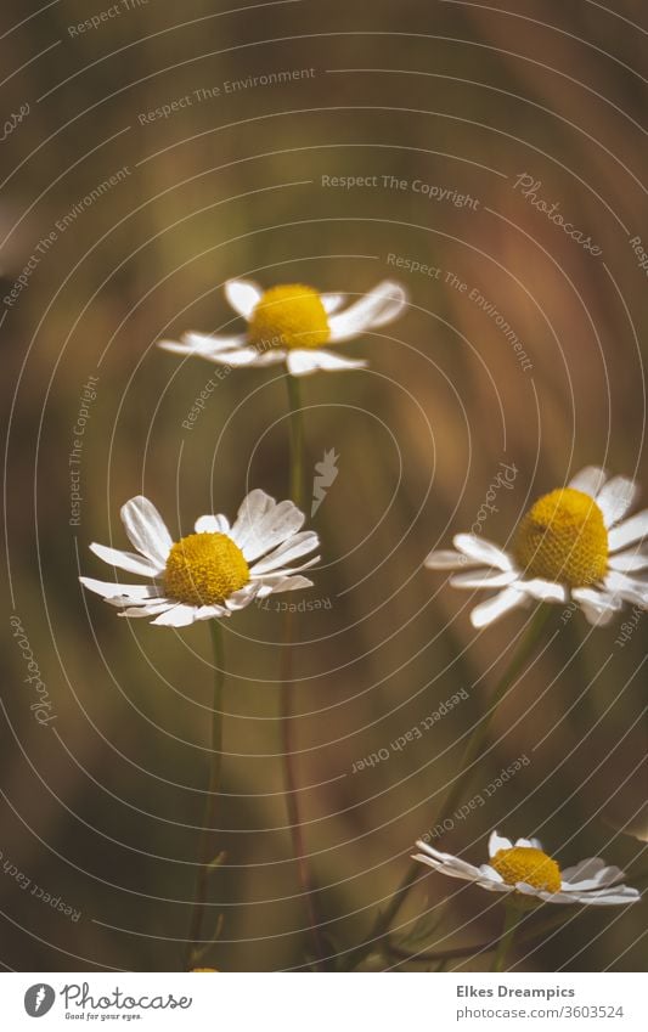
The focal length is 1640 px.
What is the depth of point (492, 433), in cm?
15.5
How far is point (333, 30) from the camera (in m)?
0.153
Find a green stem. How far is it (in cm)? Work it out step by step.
Location: (291, 680)
Edges: (286, 373), (315, 957)
Size in the image = √((315 - 286)² + (957 - 373)²) = 585 px
Real size ≈ 5.2 cm
Depth = focal length × real size / size in the image = 1640 × 5.2 / 585 = 14.6 cm
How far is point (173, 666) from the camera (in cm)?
14.7
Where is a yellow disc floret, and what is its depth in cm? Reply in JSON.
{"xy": [563, 539], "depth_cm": 13.7}
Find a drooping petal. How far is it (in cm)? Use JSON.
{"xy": [203, 344], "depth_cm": 15.1}
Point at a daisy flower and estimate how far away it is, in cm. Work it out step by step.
Location: (293, 326)
Edges: (159, 345), (403, 306)
Size in the image = √((403 - 159)² + (345 - 306)²) = 247 px
Real size ≈ 2.2 cm
Depth = focal length × real size / size in the image = 1640 × 2.2 / 247 = 14.6 cm
